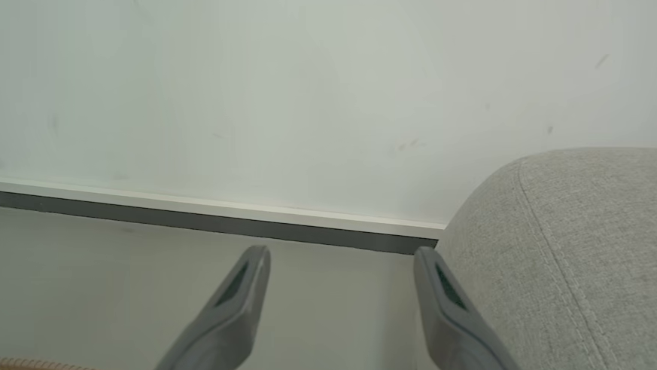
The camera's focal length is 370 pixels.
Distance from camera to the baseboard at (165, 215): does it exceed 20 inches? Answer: Yes
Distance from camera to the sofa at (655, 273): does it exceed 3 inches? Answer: Yes
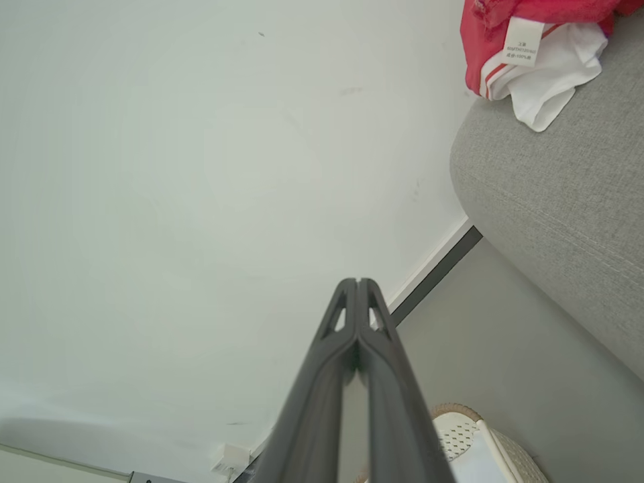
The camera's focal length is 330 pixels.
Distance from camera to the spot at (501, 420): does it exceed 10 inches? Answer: Yes
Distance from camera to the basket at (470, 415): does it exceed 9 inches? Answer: Yes
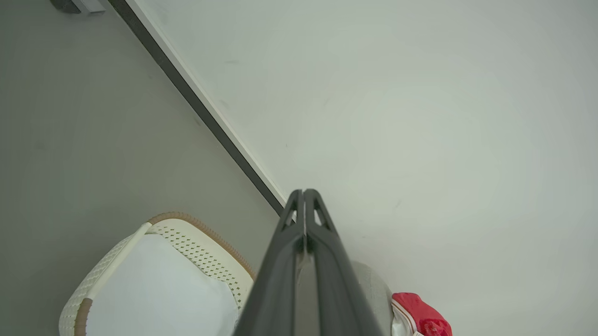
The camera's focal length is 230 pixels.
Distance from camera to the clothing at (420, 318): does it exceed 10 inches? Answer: Yes
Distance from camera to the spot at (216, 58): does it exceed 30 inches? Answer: No
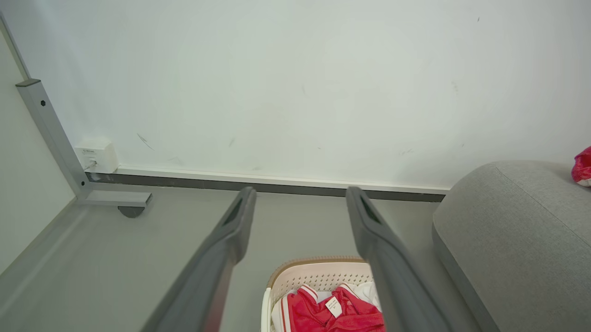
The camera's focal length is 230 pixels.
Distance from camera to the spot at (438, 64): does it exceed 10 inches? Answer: Yes
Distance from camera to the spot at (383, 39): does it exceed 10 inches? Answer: Yes
